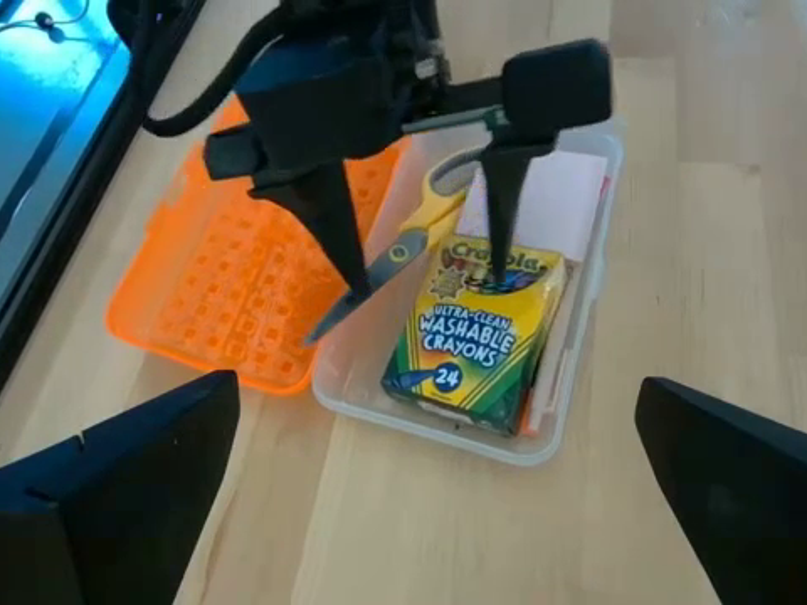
Distance check: which is closer to the gripper's fingertips, the green-yellow crayon box at (473, 335) or the yellow-handled scissors? -> The green-yellow crayon box.
Is the gripper to the left or right of the orange lid in the image? -> Right.
Does the gripper undershoot the orange lid with its fingertips when it advances 0.3 m in its pointing direction? Yes or no? -> No.
